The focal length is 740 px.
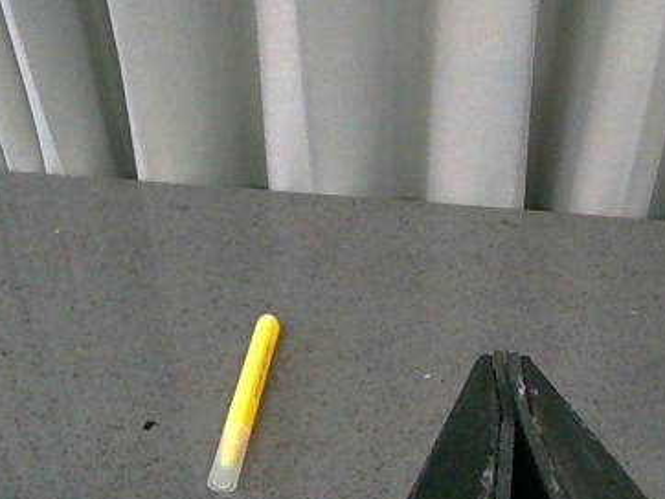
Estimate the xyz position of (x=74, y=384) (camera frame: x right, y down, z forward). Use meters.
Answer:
(-0.155, 0.082, 0.470)

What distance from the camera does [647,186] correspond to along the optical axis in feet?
2.024

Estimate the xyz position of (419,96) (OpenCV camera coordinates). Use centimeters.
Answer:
(7.6, -13.3, 62.8)

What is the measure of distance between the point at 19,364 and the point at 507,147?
1.297 ft

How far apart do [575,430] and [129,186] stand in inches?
25.38

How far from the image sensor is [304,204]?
652mm

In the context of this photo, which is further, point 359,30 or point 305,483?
point 359,30

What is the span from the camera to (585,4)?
555 mm

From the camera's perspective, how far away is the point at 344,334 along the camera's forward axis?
0.501 metres

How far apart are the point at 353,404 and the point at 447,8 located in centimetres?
31.5

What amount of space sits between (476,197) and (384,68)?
13.9cm

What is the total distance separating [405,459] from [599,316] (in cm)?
19.3

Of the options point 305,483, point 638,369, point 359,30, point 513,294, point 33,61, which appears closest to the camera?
point 305,483

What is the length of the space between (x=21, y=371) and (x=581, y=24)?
475 millimetres

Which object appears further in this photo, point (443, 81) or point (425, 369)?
point (443, 81)

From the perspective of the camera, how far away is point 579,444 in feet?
0.251

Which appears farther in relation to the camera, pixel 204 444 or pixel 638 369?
pixel 638 369

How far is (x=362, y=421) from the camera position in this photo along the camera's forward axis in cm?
43.3

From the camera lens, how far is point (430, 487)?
7.2 centimetres

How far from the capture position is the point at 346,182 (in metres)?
0.661

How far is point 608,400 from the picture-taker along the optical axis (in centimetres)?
43.8

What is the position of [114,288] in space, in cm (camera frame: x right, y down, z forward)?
(-15.5, 2.8, 55.3)

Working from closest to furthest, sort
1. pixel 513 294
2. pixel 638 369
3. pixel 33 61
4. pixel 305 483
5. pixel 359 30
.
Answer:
pixel 305 483, pixel 638 369, pixel 513 294, pixel 359 30, pixel 33 61
